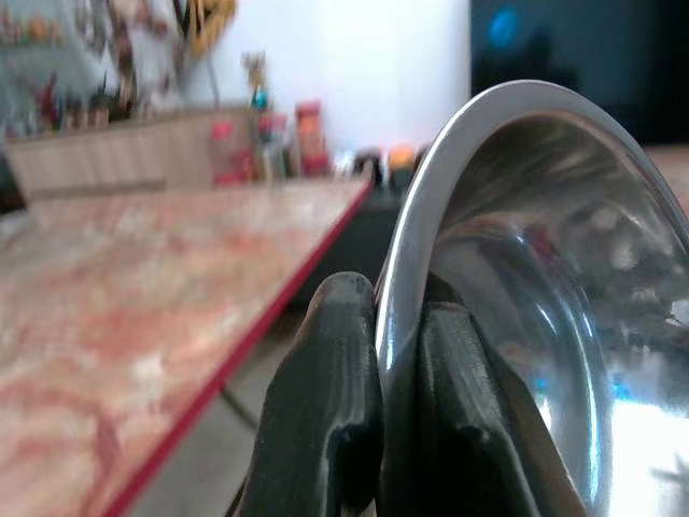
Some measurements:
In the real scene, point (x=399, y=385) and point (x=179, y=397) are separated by 11 in, point to point.
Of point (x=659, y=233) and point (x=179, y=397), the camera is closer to point (x=659, y=233).
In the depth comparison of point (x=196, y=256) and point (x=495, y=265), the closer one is point (x=495, y=265).
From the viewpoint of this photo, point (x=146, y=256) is 23 in away.
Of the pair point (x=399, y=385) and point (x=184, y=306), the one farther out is point (x=184, y=306).
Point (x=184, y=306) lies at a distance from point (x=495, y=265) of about 14 in.
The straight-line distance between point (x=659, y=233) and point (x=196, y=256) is 20 in.
